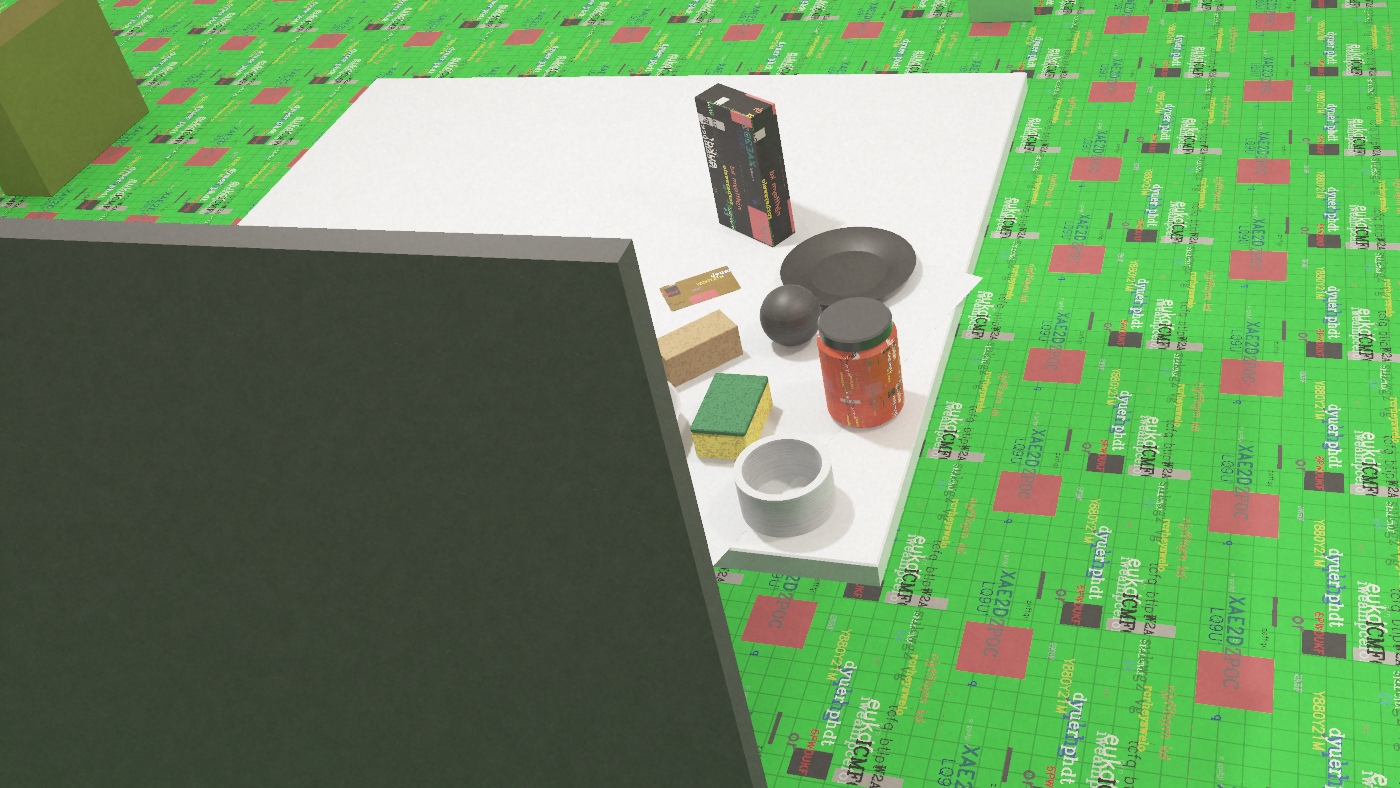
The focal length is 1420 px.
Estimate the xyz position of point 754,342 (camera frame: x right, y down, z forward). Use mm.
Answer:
(60, -56, 1556)

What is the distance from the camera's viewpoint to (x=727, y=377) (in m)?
1.454

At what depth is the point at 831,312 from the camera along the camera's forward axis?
1.384 meters

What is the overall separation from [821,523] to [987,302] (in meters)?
1.460

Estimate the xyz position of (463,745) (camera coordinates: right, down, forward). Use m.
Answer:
(-0.169, 0.251, 1.013)

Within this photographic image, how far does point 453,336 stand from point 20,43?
3.395 m

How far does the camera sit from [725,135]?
1.638m

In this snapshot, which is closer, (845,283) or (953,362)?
(845,283)

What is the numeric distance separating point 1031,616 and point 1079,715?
0.187m

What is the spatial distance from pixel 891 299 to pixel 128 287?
0.944 meters

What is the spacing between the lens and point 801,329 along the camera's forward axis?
1498 millimetres

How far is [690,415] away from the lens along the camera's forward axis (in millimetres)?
1479

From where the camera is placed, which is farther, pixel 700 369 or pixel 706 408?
pixel 700 369

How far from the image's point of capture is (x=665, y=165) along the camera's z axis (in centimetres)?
188.8

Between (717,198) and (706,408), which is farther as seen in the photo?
(717,198)

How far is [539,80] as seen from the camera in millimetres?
2153

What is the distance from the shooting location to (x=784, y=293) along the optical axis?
4.927 feet
